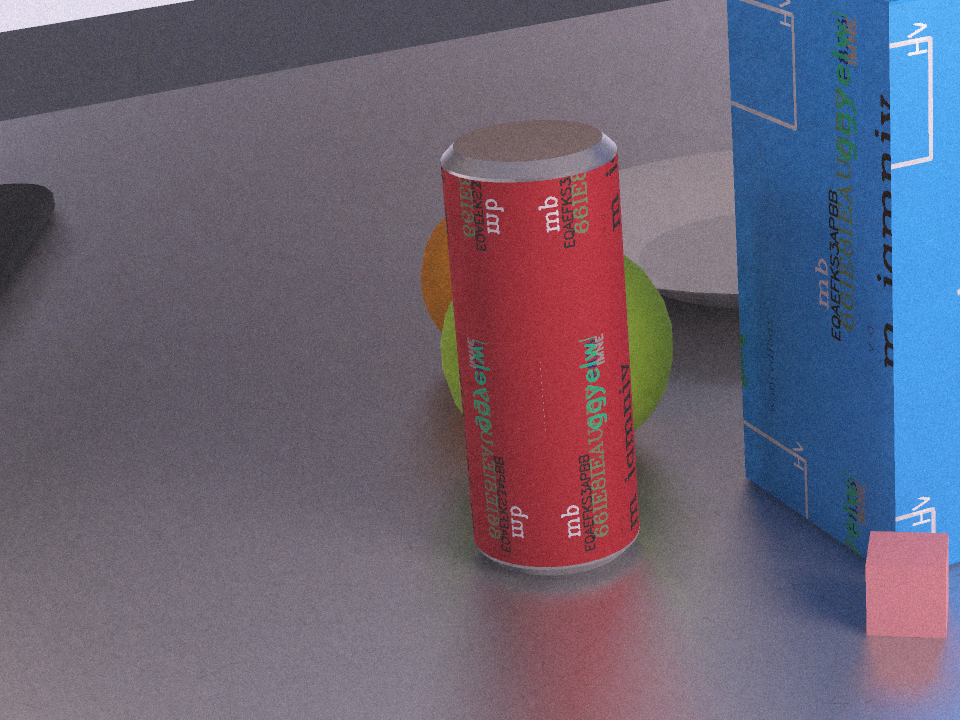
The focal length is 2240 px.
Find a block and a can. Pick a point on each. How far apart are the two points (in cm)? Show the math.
Block: pixel (907, 584), depth ≈ 63.6 cm
Can: pixel (542, 343), depth ≈ 66.4 cm
Offset in the image plane ≈ 12.4 cm
Depth offset = 66.4 − 63.6 = 2.8 cm
Distance = √(offset in the image plane² + depth offset²) = √(12.4² + 2.8²) = 12.7 cm
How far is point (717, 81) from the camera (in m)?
1.25
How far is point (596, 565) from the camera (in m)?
0.70
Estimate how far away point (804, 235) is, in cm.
68.0
